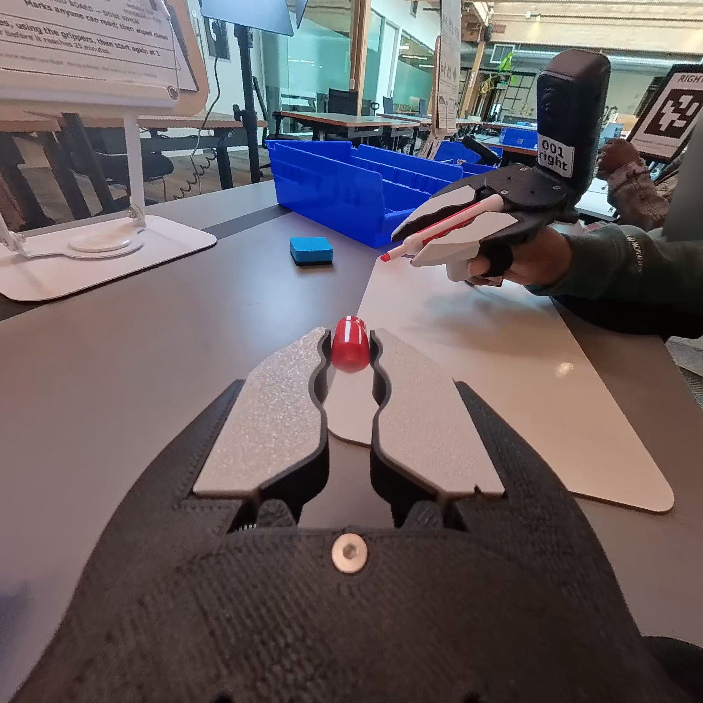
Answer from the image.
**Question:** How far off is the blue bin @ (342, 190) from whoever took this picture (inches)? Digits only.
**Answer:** 17.5

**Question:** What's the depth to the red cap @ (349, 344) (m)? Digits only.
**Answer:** 0.128

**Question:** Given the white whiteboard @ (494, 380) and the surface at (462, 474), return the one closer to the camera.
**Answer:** surface at (462, 474)

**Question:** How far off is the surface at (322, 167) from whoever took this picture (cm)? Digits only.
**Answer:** 44.9

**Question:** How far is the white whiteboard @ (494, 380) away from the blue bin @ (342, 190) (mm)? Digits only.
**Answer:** 357

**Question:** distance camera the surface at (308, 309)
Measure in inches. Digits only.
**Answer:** 12.2

